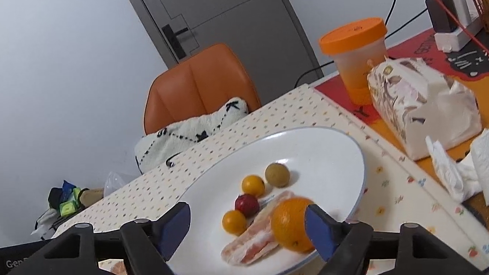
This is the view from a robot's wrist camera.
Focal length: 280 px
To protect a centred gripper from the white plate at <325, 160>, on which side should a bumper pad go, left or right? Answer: Right.
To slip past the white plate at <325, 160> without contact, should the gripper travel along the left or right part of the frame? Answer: Left.
